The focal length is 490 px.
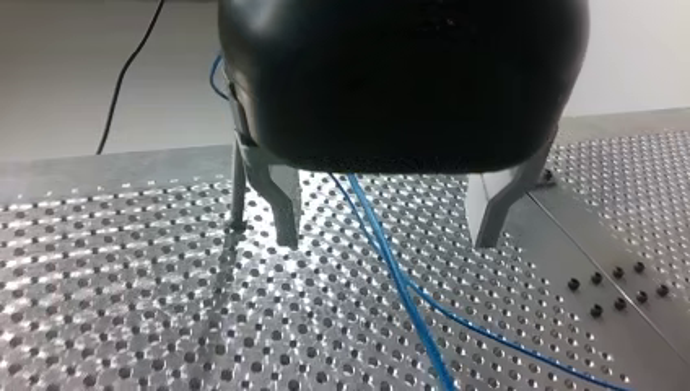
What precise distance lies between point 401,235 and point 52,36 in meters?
1.923

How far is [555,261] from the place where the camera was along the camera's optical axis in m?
0.474

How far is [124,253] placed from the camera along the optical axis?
1.262ft

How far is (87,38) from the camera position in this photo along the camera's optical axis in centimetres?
187.9

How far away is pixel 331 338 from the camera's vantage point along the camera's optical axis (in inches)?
14.34

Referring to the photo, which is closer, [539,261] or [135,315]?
[135,315]

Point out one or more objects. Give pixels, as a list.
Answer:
- blue cable (391, 261)

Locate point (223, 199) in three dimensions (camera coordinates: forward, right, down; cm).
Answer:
(45.0, -11.5, -1.0)

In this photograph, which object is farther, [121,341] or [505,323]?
[505,323]

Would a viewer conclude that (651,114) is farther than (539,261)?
Yes

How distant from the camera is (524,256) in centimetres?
47.1

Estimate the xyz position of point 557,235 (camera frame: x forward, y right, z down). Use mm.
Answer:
(505, 210, 25)

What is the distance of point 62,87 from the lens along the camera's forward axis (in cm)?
162.4

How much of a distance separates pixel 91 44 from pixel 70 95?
14.07 inches

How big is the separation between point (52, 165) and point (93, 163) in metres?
0.032

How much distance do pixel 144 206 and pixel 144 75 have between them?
1381 millimetres

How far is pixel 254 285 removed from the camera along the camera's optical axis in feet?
1.263

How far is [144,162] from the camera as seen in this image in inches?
18.29
